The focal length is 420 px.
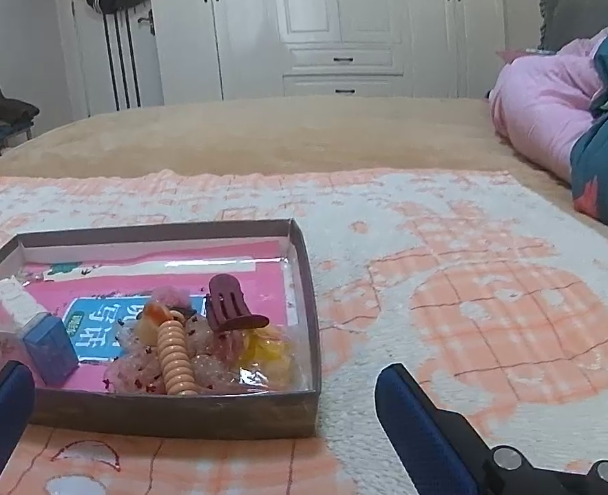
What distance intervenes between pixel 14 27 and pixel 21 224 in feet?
8.934

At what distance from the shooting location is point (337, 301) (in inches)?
13.66

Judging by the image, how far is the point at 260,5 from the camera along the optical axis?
236.9 centimetres

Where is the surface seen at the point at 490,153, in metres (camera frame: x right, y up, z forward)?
(0.414, 0.197, 0.843)

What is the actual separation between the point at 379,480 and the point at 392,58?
275.1 cm

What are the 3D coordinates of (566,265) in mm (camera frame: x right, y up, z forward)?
(289, -18, 395)

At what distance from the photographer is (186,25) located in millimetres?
2391

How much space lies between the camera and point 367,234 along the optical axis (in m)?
0.457

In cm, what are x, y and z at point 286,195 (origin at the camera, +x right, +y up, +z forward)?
(-2.2, 6.9, 56.0)

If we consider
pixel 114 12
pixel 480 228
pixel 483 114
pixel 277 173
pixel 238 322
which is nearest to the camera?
pixel 238 322

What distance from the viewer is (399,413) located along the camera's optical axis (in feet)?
0.321

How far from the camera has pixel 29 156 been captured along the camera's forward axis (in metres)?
0.913

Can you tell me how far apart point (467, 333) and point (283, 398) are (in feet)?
0.553

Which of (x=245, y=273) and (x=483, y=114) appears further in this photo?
(x=483, y=114)

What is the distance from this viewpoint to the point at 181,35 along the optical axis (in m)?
2.417

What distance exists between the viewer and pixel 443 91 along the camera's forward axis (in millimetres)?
2625

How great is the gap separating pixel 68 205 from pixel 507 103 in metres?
0.887

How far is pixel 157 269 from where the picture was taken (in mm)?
393

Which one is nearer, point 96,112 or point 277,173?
point 277,173

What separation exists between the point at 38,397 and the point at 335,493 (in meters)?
0.175

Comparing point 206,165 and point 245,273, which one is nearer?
point 245,273

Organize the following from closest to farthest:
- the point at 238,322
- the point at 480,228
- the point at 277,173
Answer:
the point at 238,322 < the point at 480,228 < the point at 277,173

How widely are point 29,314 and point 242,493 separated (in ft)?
0.662
